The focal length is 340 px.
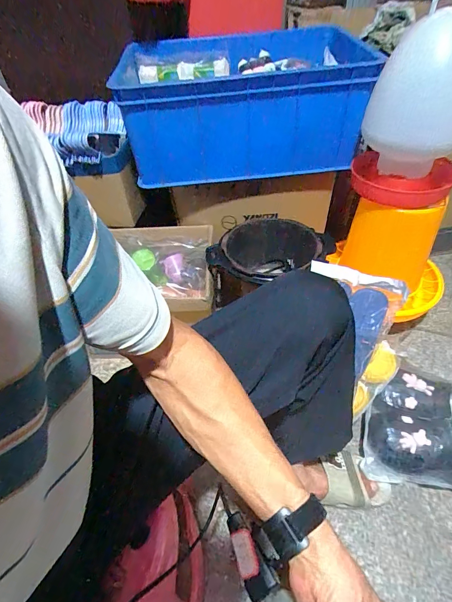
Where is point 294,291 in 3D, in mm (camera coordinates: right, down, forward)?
(87, -12, 429)

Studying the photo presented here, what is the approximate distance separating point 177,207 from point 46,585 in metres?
0.879

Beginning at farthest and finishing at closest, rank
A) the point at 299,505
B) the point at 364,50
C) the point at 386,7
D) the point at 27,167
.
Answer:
the point at 386,7 → the point at 364,50 → the point at 299,505 → the point at 27,167

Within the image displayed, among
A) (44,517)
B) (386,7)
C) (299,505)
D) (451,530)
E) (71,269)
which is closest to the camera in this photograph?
(71,269)

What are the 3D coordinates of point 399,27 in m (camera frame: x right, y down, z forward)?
(0.452, -0.713, 0.879)

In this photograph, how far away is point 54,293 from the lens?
0.224m

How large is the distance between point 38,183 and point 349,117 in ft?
2.452

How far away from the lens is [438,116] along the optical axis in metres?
1.007

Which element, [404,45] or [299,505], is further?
[404,45]

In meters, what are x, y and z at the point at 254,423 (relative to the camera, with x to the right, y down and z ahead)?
(0.029, 0.123, 0.340)

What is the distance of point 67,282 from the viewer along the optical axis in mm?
233

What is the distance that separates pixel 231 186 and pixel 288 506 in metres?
0.806

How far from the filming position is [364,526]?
2.068ft

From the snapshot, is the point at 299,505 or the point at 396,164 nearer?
the point at 299,505

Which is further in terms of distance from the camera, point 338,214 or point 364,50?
point 338,214

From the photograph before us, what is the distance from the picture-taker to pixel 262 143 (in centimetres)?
84.4

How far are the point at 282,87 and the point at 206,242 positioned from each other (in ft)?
1.503

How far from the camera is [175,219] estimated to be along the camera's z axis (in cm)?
103.6

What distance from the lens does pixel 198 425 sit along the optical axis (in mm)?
337

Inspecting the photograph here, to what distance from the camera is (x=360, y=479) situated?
654mm

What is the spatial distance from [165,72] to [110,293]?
2.877ft

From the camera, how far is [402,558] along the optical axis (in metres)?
0.595

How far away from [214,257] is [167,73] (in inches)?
20.30
